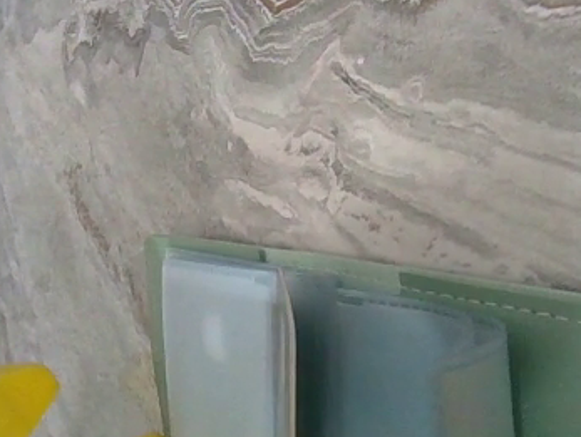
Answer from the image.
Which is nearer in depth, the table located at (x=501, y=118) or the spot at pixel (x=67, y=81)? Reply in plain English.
When the table located at (x=501, y=118) and the spot at pixel (x=67, y=81) are compared by distance to the camera, the closer is the table located at (x=501, y=118).
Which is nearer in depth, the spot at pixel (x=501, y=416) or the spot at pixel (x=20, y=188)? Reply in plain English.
When the spot at pixel (x=501, y=416) and the spot at pixel (x=20, y=188) are compared by distance to the camera, the closer is the spot at pixel (x=501, y=416).
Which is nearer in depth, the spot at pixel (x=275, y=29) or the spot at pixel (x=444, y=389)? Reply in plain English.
When the spot at pixel (x=275, y=29) and the spot at pixel (x=444, y=389) are compared by distance to the camera, the closer is the spot at pixel (x=444, y=389).
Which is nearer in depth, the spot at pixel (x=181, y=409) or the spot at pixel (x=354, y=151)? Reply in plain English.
When the spot at pixel (x=181, y=409) and the spot at pixel (x=354, y=151) are compared by distance to the camera, the closer is the spot at pixel (x=354, y=151).
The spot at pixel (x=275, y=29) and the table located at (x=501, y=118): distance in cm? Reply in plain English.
The actual distance between the spot at pixel (x=275, y=29) and the table located at (x=501, y=118) is close to 7.1cm.
